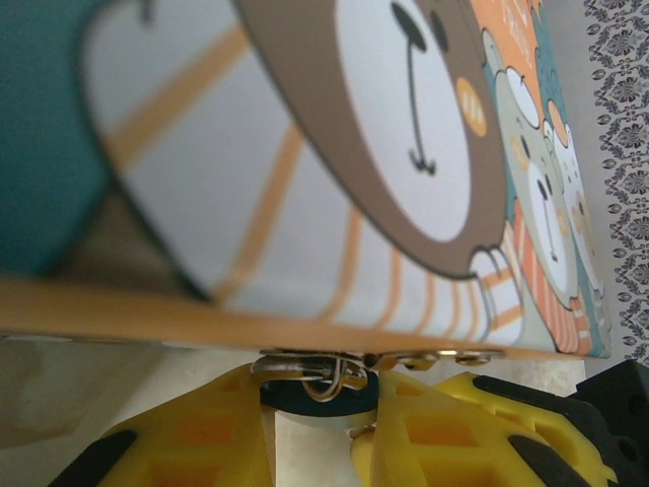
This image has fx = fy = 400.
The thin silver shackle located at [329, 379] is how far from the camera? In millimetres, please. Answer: 78
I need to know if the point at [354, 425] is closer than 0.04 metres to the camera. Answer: No
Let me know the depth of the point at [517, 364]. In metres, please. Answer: 0.312
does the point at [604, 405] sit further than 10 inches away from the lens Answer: No
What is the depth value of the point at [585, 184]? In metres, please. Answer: 0.543
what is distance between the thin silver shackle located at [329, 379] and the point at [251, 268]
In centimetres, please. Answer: 4.6
